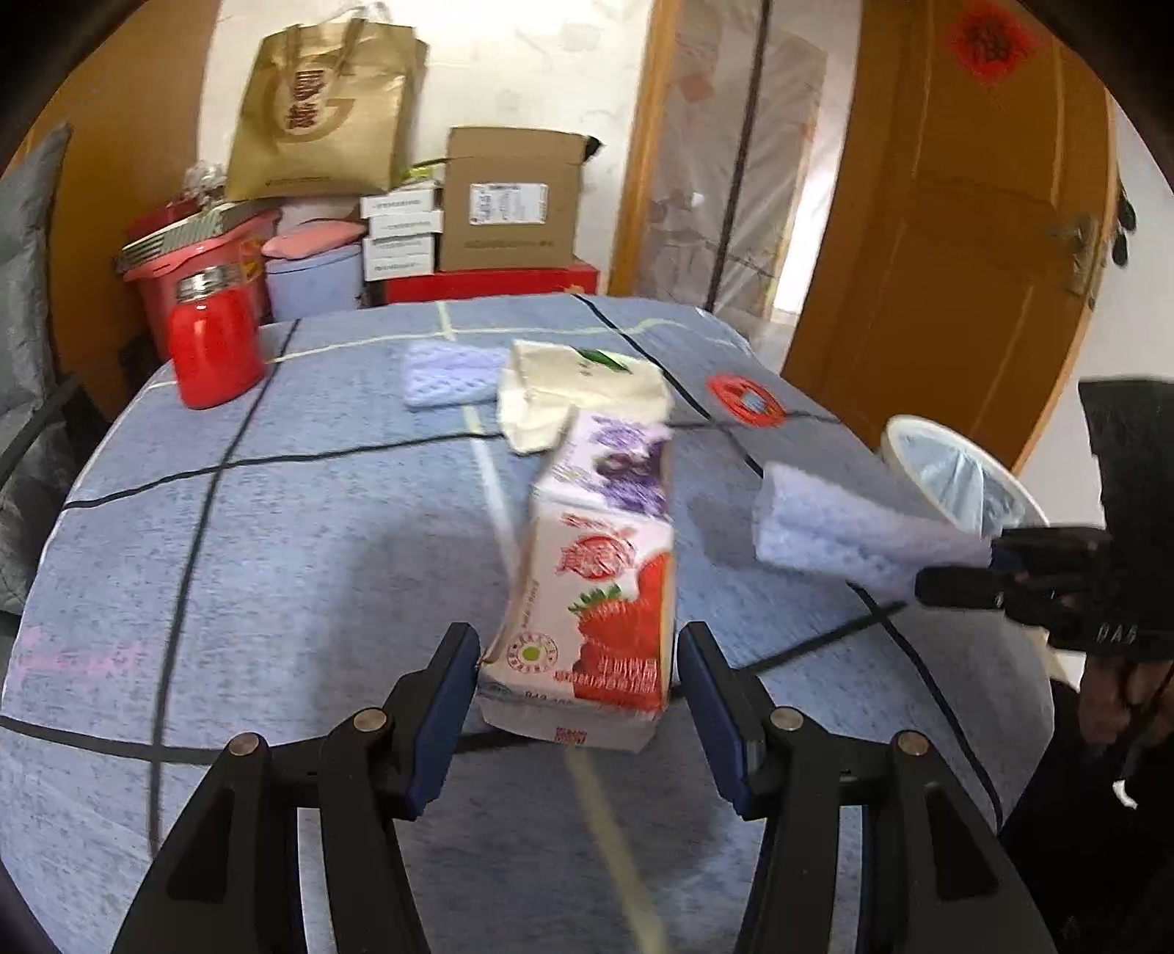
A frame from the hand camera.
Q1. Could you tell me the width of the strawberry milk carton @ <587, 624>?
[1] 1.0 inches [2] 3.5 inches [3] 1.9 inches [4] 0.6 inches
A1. 3

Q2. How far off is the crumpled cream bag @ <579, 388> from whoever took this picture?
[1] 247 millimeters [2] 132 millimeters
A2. 1

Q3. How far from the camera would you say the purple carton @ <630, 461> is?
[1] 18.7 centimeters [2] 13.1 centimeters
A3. 1

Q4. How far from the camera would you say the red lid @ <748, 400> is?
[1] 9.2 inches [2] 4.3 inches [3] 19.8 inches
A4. 1

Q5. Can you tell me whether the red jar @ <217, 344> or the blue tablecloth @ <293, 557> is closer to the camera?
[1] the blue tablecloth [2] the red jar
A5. 1

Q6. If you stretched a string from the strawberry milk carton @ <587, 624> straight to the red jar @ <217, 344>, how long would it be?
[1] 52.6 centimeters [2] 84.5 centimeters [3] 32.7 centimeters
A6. 3

